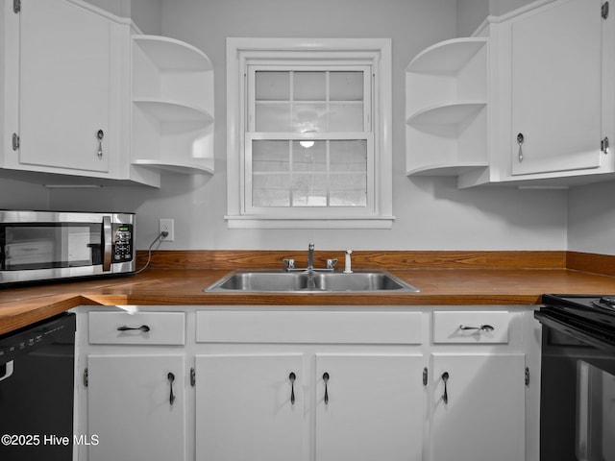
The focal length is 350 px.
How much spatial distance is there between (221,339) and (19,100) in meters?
1.24

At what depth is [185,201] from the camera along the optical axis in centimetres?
204

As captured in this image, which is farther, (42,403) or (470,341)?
(470,341)

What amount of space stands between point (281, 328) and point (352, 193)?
3.38 feet

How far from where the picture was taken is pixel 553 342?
1.24 metres

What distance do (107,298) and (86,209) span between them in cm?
95

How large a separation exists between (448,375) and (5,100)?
200cm

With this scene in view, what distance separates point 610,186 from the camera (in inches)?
67.0

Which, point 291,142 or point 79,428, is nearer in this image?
point 79,428

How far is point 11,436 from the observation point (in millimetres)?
998

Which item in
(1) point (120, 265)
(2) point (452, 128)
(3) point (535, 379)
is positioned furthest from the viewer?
(2) point (452, 128)

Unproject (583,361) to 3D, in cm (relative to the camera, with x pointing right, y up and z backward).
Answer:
(87, -41, -112)

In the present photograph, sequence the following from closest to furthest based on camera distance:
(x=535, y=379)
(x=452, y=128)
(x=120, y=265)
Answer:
(x=535, y=379) → (x=120, y=265) → (x=452, y=128)

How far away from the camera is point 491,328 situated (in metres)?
1.33

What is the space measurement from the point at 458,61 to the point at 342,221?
104cm

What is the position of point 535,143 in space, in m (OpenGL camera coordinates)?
(1.04, 0.40, -1.61)

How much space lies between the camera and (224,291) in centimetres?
138

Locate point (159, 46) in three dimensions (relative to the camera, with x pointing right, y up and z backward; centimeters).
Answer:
(-73, 91, -174)

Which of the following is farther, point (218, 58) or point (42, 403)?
point (218, 58)

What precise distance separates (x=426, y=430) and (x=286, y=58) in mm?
1997

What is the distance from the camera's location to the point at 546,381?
50.3 inches

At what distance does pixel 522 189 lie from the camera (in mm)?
2018

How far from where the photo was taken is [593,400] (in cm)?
108
